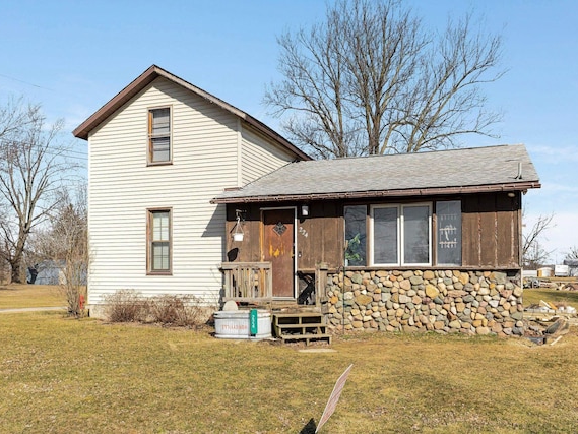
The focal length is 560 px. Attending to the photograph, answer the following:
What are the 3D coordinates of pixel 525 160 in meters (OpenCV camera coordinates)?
(5.74, -1.38, 13.64)

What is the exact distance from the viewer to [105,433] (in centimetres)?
570

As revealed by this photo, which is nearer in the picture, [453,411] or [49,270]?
[453,411]

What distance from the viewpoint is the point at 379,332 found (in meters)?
12.7

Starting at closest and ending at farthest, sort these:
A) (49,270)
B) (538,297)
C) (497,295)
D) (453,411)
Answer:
(453,411)
(497,295)
(538,297)
(49,270)

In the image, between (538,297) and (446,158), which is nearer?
(446,158)

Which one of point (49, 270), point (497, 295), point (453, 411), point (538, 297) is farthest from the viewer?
point (49, 270)

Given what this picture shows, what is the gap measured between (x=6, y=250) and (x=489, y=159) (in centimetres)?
3832

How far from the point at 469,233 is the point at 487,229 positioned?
0.37 metres

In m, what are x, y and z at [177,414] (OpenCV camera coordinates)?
(-1.26, 2.23, 6.32)

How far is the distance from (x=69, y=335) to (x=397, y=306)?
24.6 ft

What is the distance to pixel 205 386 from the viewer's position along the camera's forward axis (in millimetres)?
7591

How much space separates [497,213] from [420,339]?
317 cm

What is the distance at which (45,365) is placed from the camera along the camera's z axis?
9210mm

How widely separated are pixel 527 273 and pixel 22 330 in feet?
182

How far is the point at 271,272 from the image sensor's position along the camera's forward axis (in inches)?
543

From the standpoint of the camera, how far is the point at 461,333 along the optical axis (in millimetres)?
12218

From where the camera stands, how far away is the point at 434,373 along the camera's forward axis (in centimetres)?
837

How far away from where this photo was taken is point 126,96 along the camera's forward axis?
15752 mm

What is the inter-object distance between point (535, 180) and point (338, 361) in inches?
215

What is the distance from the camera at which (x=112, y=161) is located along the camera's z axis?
16.2 m

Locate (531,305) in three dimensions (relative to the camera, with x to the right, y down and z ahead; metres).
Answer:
(8.44, 3.07, 19.57)

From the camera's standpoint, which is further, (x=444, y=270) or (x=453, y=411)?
(x=444, y=270)
